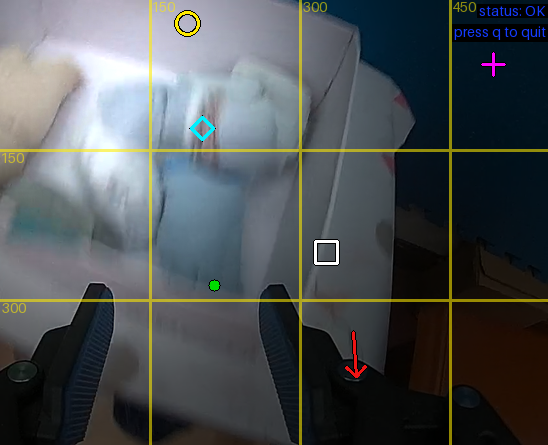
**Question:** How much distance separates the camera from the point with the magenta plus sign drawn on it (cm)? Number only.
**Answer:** 38.2

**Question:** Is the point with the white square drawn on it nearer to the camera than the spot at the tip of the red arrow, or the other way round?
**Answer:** spot at the tip of the red arrow

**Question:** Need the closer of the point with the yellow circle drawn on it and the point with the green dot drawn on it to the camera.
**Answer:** point with the green dot drawn on it

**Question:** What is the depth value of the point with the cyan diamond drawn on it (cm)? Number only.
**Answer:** 25.1

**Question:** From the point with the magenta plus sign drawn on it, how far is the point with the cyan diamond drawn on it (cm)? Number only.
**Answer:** 34.6

